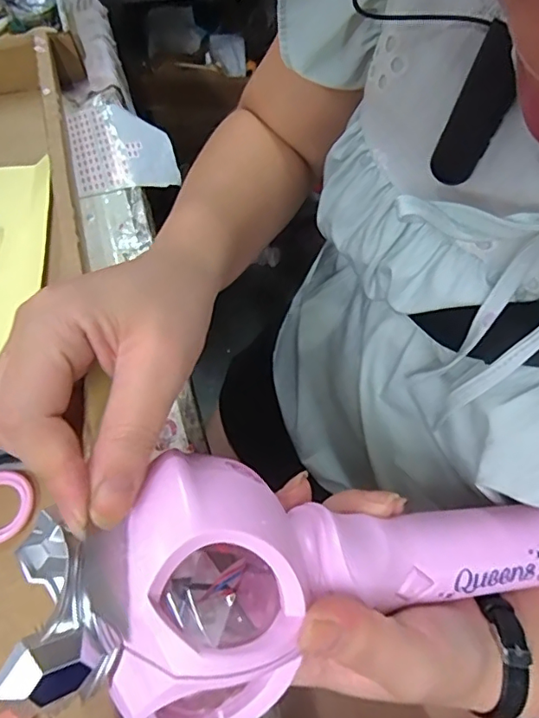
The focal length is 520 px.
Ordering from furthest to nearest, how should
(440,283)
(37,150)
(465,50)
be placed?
1. (37,150)
2. (440,283)
3. (465,50)

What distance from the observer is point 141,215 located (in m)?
0.404

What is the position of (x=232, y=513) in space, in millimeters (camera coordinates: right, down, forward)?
(-13, 53, 191)

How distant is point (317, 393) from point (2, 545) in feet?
0.778

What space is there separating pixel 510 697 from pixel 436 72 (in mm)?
267

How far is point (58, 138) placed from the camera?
357mm

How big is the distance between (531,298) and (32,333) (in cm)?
20.9

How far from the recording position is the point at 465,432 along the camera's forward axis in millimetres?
293

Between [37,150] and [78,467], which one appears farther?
[37,150]

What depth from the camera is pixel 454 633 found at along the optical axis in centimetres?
23.7

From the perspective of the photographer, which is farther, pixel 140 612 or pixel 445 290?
pixel 445 290

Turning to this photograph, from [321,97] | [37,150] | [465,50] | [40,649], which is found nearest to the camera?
[40,649]

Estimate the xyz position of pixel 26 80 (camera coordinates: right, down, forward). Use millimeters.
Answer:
(-224, -256, 442)

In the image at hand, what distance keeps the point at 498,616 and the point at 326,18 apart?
0.280m

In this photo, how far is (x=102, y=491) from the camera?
179mm

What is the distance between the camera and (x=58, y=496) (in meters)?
0.173

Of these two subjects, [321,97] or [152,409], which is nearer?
[152,409]

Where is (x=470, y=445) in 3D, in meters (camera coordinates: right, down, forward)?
(0.108, 0.045, 0.294)

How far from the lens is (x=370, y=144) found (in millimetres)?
246

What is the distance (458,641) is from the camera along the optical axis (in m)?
0.234

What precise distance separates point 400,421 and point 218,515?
206 millimetres

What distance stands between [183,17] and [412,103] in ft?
2.719

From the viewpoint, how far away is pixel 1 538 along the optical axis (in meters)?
0.282
